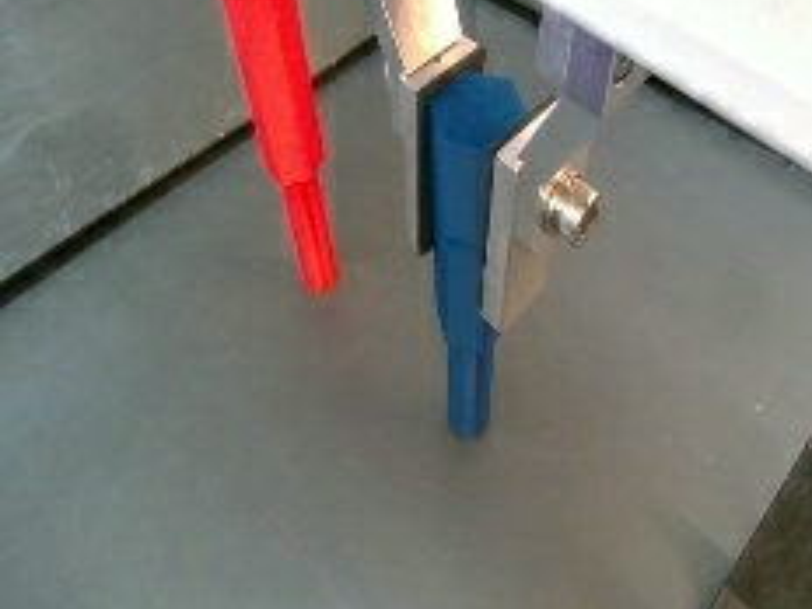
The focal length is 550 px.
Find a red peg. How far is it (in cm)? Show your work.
Pixel: (281, 113)
Edges: (258, 125), (316, 110)
Apparent size = √((316 - 258)² + (125 - 110)²) = 60 px
Actual size ≈ 2.0 cm
Distance from the camera = focal length × actual size / apparent size = 550 × 2.0 / 60 = 18.3 cm
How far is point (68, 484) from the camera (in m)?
0.198
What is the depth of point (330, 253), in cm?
23.4
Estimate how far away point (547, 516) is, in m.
0.184
